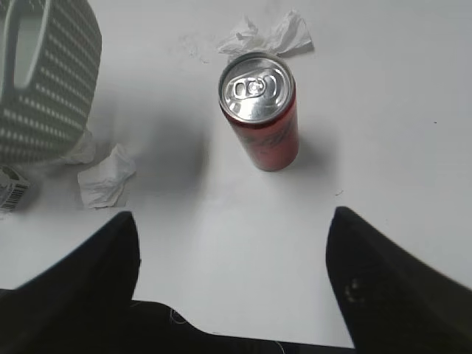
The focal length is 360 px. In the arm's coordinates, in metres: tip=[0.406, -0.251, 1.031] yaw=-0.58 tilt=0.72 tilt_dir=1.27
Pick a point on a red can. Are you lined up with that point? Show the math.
Red can: at (256, 88)
Spot straight below the gripper: (288, 253)
Error right in the image ≈ -0.006 m
Error up in the image ≈ 0.108 m
Image right, in the arm's axes = (cos(yaw), sin(yaw)) = (cos(-0.58), sin(-0.58)) = (0.836, -0.548)
Image up, in the arm's axes = (-sin(yaw), cos(yaw)) = (0.548, 0.836)
Move = error right * image right + error up * image up = -0.006 * (0.836, -0.548) + 0.108 * (0.548, 0.836) = (0.054, 0.094) m
Goal = tip + move = (0.406, -0.251) + (0.054, 0.094) = (0.460, -0.157) m
Distance to move = sqrt(0.054^2 + 0.094^2) = 0.108 m
Lined up (within 0.02 m)? 0.108 >= 0.02, so no
